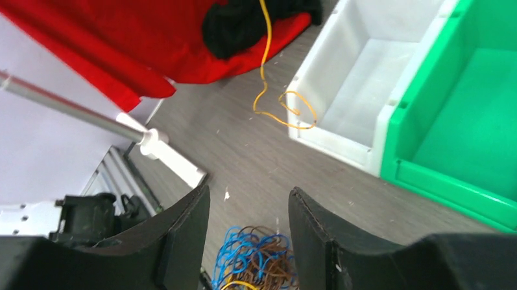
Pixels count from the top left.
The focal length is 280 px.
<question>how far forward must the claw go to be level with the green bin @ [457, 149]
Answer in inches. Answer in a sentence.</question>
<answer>The approach-axis offset between the TCP and the green bin @ [457, 149] is 3.8 in.</answer>
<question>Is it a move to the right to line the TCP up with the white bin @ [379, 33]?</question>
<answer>yes</answer>
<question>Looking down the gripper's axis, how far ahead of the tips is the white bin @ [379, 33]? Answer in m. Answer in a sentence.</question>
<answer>Counting only the direction the gripper points, the white bin @ [379, 33] is ahead of the jaw tips by 0.264 m.</answer>
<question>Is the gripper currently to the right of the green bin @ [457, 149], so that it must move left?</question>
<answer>no</answer>
